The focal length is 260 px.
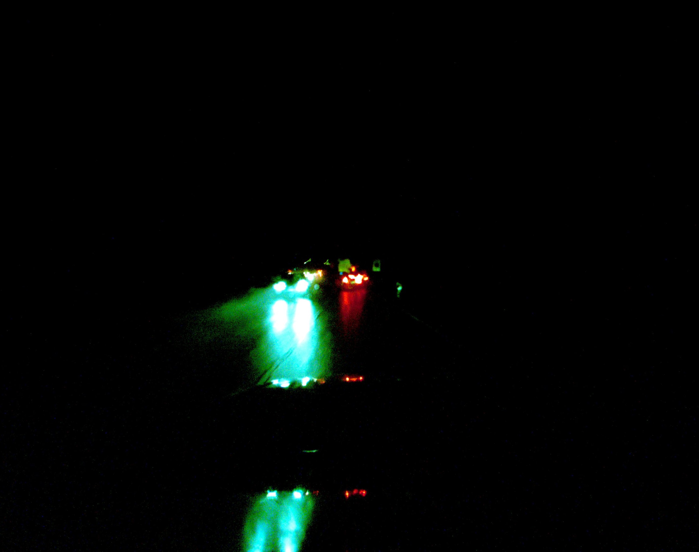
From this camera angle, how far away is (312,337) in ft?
21.3

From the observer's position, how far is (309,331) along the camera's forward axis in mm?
7138

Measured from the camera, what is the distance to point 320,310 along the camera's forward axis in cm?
1148

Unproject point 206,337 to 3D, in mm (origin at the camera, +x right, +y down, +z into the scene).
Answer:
(-3889, 1620, 6857)

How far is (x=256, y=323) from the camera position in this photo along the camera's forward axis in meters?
8.74

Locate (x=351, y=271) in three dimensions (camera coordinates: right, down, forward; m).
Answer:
(-0.84, -0.92, 72.16)

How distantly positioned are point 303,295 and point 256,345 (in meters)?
14.3

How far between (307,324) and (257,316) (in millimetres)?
2960

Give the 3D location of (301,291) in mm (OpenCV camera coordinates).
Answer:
(-4055, 1294, 20201)

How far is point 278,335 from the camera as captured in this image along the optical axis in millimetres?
6751

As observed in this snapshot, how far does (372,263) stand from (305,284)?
17.1 metres

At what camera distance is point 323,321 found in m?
8.58

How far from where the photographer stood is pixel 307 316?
972cm

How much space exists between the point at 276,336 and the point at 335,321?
2.30m

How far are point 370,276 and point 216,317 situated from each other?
2732cm

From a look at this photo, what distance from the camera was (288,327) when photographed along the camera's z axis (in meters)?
7.76

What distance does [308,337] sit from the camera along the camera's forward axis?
6439mm
